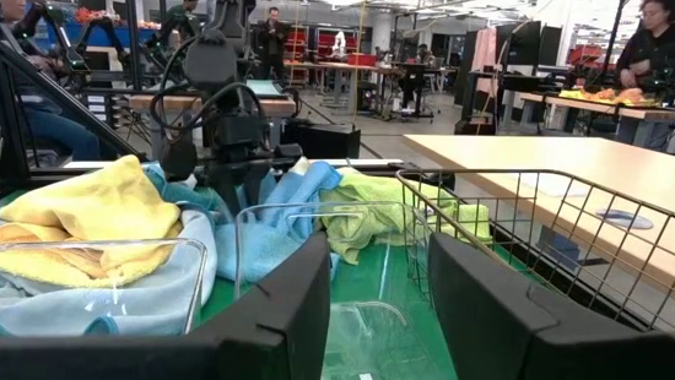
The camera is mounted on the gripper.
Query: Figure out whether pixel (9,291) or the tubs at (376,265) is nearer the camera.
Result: Pixel (9,291).
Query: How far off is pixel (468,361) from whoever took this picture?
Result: 8.1 centimeters.
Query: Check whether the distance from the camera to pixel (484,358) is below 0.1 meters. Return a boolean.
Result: True
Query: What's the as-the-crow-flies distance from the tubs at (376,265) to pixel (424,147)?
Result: 64.4 centimeters.
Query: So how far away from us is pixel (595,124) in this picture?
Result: 329.4 centimeters.
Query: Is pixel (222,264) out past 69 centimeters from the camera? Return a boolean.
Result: False
